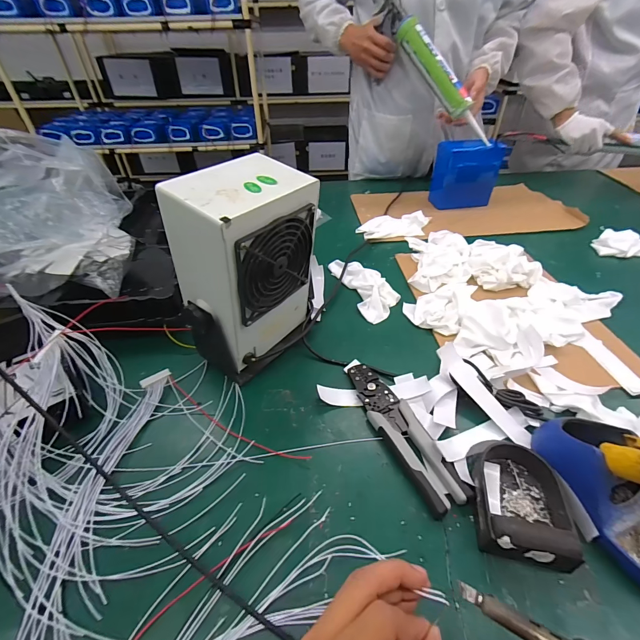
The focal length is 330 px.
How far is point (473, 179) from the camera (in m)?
0.809
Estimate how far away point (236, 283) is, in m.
0.370
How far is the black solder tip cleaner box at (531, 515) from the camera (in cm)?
32.5
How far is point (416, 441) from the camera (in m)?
0.389
